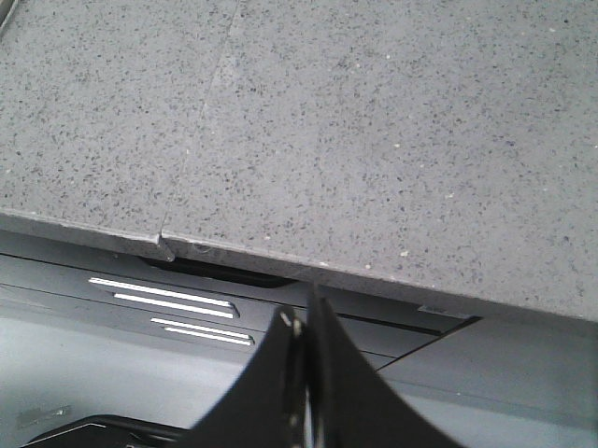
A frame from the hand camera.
pixel x=114, y=88–pixel x=35, y=140 distance (cm) = 5.9
camera depth of pixel x=114, y=88 (cm) = 30.5
3D dist pixel x=502, y=252 to pixel x=146, y=180 (cm) = 21.3
pixel x=85, y=30 distance from lens (cm) = 32.4
depth to pixel x=358, y=367 (cm) = 8.3
farthest of pixel x=135, y=22 and pixel x=146, y=180 = pixel x=135, y=22
depth at pixel x=35, y=140 (cm) = 28.9
